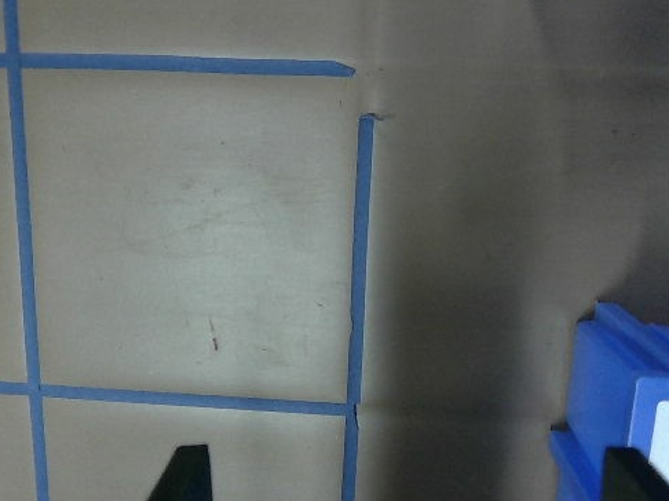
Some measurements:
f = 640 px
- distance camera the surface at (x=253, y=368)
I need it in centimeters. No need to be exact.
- Looking through the camera, the surface at (x=253, y=368) is about 47 centimetres away.
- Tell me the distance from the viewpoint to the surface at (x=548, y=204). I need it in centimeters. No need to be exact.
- In this image, the depth of the surface at (x=548, y=204) is roughly 42 centimetres.
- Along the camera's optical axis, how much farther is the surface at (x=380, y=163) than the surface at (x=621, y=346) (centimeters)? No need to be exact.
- The camera's distance to the surface at (x=380, y=163) is greater than its distance to the surface at (x=621, y=346) by 6 centimetres.
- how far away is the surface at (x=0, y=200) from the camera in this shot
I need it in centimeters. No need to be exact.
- Looking through the camera, the surface at (x=0, y=200) is about 46 centimetres away.
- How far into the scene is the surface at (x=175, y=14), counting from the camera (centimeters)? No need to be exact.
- The surface at (x=175, y=14) lies at roughly 42 centimetres from the camera.
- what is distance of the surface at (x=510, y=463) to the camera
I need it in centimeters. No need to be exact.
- In camera coordinates, the surface at (x=510, y=463) has a depth of 46 centimetres.
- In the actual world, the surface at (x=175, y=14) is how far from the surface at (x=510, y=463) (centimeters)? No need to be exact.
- The estimated distance from the surface at (x=510, y=463) to the surface at (x=175, y=14) is 39 centimetres.
